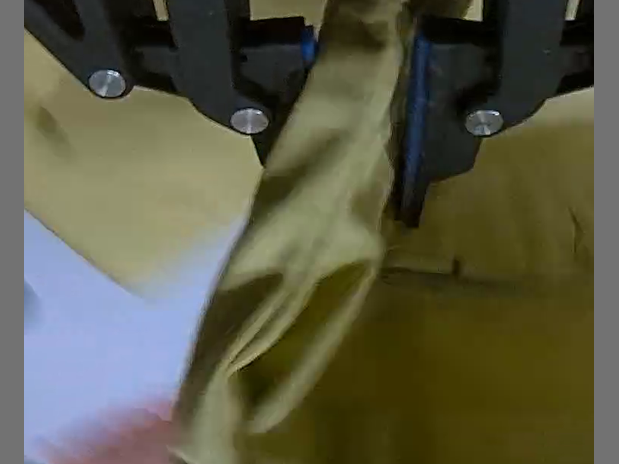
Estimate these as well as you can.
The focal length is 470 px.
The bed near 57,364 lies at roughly 0.403 metres from the camera.
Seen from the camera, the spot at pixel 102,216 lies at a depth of 0.286 metres.
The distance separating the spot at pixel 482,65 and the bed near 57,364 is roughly 0.458 metres.
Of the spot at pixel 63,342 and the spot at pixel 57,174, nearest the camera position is the spot at pixel 57,174.
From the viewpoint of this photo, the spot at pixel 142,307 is 0.363 metres away.
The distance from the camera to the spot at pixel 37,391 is 0.437 metres.
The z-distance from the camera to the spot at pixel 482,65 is 0.070 metres.
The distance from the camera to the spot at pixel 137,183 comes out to 0.274 metres.
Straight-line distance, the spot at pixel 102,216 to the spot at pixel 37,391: 0.289 metres.
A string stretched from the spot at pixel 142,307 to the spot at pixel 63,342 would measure 0.096 metres.
